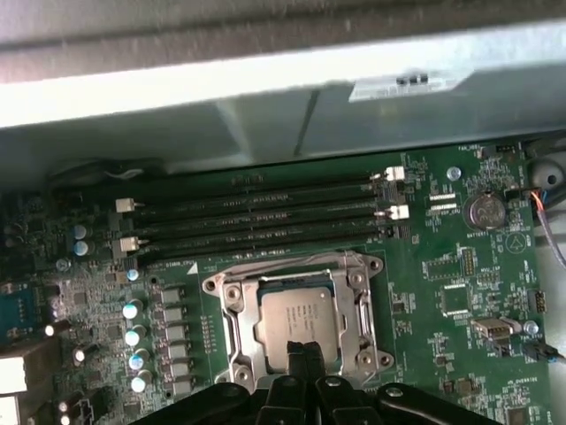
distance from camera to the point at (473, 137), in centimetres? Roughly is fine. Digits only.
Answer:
20
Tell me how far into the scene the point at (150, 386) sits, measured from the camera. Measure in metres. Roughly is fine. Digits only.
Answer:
0.20
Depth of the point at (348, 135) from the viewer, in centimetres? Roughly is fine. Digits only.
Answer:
15
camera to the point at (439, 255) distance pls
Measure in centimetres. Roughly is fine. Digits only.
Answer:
20
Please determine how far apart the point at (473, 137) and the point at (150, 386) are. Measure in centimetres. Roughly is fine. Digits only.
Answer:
23
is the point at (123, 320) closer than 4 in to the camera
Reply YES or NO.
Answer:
NO
